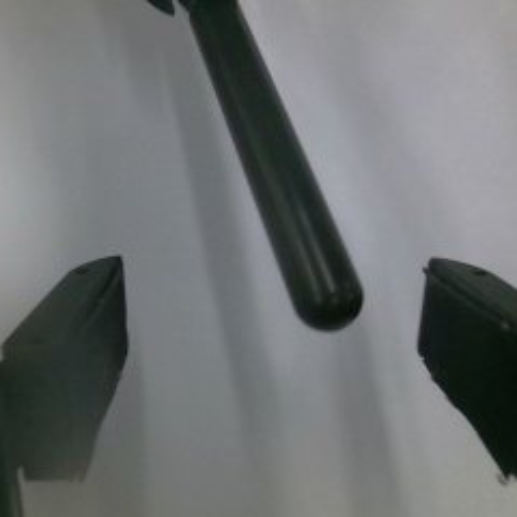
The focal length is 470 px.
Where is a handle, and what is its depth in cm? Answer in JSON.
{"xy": [313, 259], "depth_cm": 7.6}
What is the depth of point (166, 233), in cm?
15.9
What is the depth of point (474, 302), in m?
0.079
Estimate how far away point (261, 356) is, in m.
0.151
